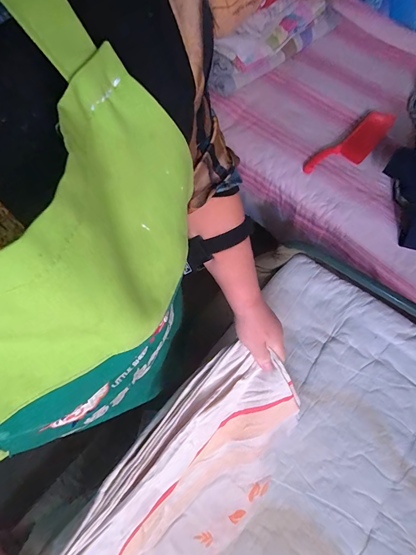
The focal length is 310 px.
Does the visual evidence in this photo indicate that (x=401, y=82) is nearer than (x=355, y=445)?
No

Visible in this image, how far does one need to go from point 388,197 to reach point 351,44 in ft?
2.551

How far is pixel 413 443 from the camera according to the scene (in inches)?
23.53

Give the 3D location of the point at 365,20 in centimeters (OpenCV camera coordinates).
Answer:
(62.1, -101.3, 117.6)

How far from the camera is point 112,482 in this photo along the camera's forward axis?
0.374 m

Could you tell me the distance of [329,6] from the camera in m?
1.123

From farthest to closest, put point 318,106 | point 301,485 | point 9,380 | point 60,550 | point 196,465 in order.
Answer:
point 318,106 → point 301,485 → point 196,465 → point 60,550 → point 9,380

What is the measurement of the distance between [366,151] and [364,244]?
0.326 metres

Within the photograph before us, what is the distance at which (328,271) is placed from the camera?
724 mm

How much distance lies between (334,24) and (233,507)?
1.564m

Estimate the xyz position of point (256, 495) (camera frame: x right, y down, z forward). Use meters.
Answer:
(0.083, 0.368, 0.520)

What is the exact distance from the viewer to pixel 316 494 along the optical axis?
1.876 ft

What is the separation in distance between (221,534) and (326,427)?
26.6cm

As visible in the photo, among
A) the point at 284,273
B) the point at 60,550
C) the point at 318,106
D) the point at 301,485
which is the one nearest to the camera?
the point at 60,550

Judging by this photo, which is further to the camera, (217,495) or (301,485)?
(301,485)

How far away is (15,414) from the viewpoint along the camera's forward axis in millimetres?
171

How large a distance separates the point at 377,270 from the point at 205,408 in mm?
638

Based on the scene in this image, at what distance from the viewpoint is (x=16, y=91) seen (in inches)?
4.87

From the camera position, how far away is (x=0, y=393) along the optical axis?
0.533 feet

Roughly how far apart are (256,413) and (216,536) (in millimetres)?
237

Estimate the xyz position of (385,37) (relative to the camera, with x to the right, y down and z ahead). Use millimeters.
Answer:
(698, -942, 1170)

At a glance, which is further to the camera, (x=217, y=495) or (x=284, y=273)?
(x=284, y=273)

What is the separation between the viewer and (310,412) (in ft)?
2.013
